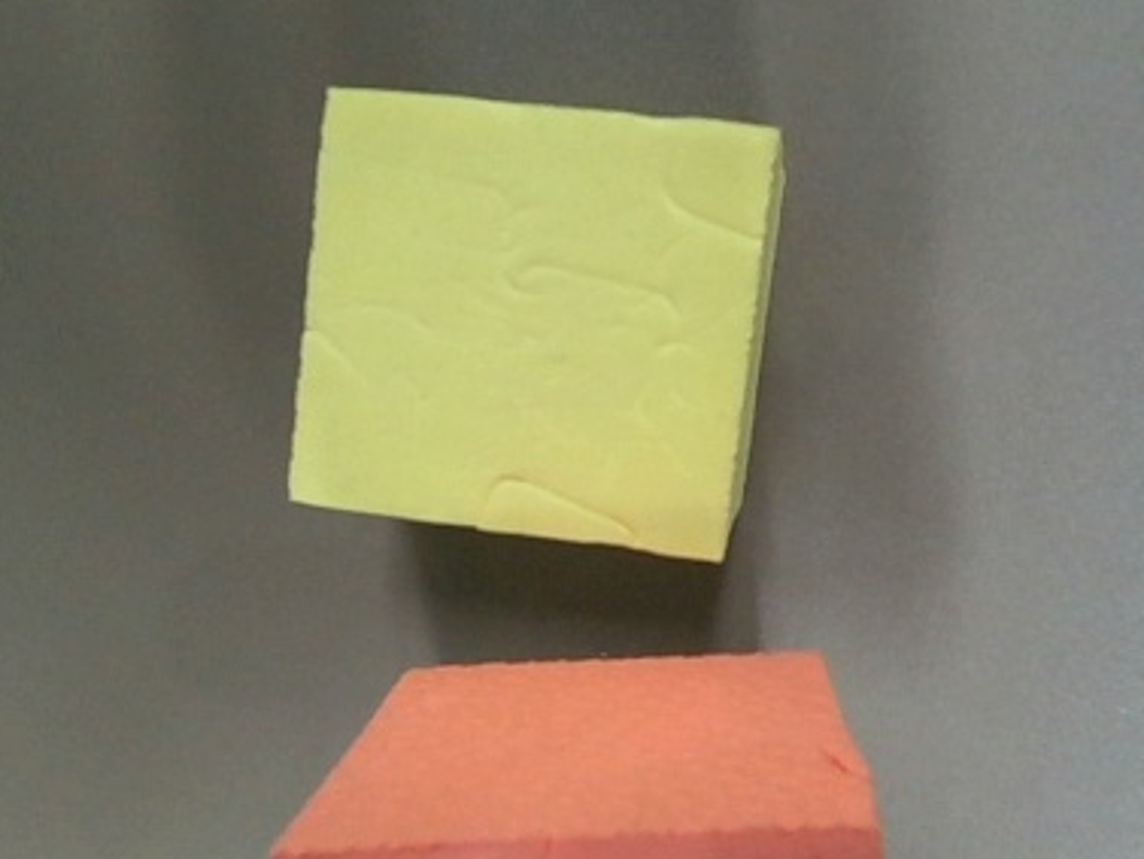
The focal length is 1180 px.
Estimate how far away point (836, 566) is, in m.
0.218
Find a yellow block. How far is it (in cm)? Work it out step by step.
Pixel: (538, 286)
Edges: (308, 289), (760, 346)
Span in the image = √((760 - 308)² + (346 - 289)²) = 456 px
Real span ≈ 6.3 cm
Distance = focal length × real span / span in the image = 1180 × 6.3 / 456 = 16.3 cm
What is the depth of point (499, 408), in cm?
16.2
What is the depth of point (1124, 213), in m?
0.201
